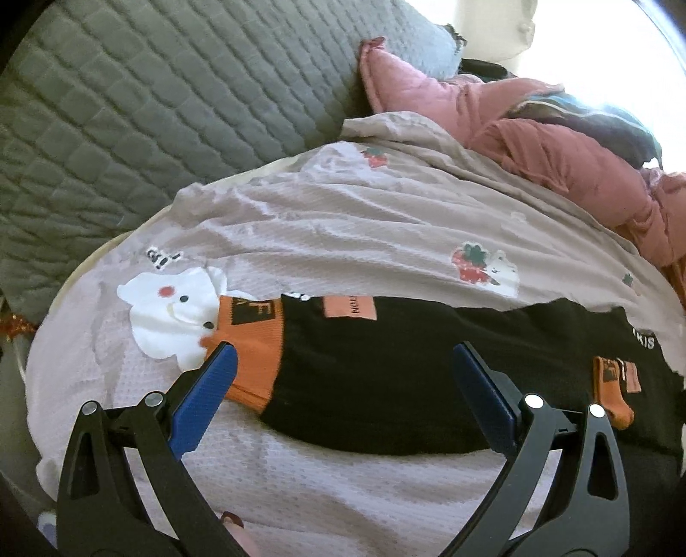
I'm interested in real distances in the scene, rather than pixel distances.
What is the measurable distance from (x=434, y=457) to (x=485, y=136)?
54.9 centimetres

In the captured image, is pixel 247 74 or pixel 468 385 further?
pixel 247 74

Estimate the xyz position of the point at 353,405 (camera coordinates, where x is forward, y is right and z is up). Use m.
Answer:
(0.145, 0.007, -0.079)

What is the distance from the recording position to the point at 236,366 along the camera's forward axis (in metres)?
0.11

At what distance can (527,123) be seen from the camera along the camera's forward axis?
37.7 centimetres

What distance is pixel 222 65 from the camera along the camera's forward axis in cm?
26.4

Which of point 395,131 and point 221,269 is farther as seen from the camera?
point 395,131

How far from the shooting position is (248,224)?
0.26m

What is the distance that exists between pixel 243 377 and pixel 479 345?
177 mm

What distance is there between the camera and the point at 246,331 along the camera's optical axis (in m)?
0.17

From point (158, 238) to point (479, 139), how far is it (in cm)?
57.4

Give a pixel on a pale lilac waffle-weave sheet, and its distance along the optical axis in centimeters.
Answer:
(343, 222), 27.5 centimeters

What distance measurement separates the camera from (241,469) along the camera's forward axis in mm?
105

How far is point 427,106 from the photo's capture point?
48.1 centimetres

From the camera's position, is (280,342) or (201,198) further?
(201,198)

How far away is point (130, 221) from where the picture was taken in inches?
10.02

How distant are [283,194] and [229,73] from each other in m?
0.23

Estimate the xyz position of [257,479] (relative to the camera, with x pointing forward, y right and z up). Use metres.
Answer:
(0.101, -0.044, -0.106)

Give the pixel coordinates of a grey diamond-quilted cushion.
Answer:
[141,99]

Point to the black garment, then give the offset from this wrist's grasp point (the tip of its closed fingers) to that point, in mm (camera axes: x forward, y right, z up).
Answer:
(386, 377), offset (31, 29, -32)
